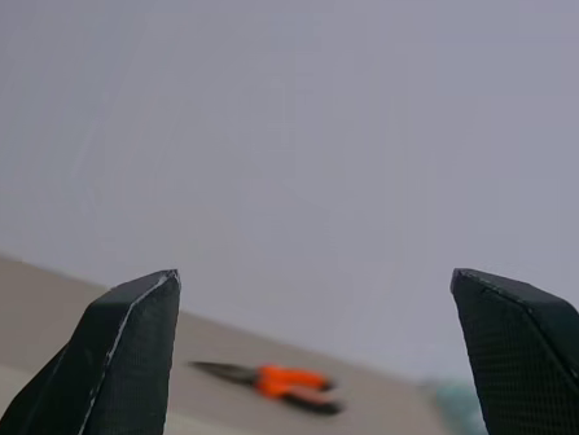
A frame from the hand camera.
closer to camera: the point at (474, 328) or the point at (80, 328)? point at (80, 328)
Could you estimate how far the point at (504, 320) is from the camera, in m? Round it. 0.08
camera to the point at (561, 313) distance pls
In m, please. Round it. 0.07
